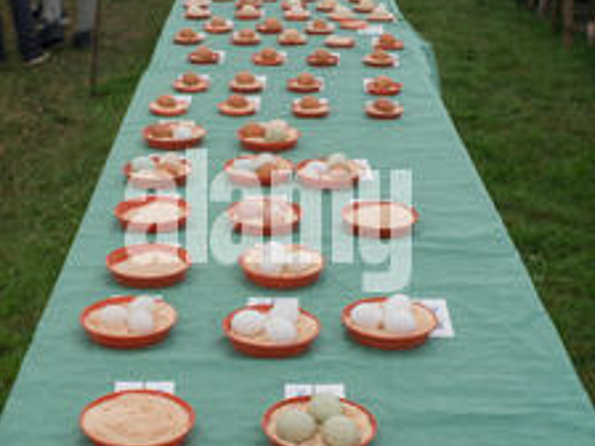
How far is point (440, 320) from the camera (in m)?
2.16
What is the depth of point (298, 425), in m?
1.73
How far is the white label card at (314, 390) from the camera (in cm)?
191.2
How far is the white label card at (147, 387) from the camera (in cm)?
192.8
